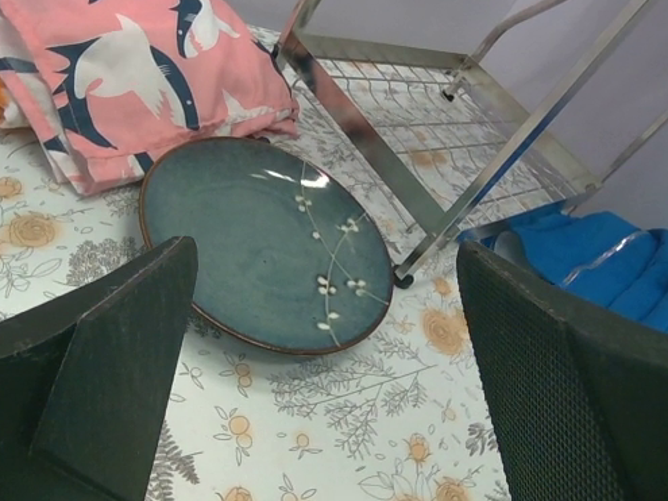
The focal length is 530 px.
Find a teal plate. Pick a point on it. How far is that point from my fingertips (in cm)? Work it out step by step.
Where the fingertips would meet: pixel (323, 251), depth ≈ 14.9 cm
Teal plate: pixel (294, 269), depth ≈ 41.9 cm
Ahead = object depth − fingertip depth = 41.9 − 14.9 = 27.0 cm
Right of the fingertips ≈ -2.5 cm
Down from the fingertips ≈ 4.7 cm
Total distance = √(ahead² + right² + down²) = √(27.0² + (-2.5)² + 4.7²) = 27.5 cm
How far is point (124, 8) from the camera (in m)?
0.430
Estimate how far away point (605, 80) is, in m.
0.746
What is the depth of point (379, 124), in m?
0.680
